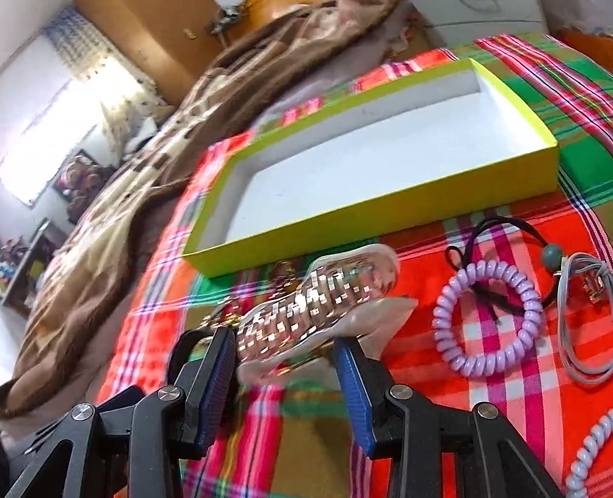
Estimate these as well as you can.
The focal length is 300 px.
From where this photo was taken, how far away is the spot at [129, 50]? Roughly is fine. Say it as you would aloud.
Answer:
One thousand six hundred sixty-four millimetres
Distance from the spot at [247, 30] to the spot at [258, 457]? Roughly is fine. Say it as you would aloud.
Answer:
Two thousand one hundred millimetres
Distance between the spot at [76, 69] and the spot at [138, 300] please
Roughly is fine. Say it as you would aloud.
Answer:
Two thousand six hundred five millimetres
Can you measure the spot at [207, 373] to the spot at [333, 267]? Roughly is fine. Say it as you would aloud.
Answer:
Sixty-five millimetres
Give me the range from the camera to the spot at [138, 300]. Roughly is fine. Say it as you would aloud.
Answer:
Two hundred ninety-four millimetres
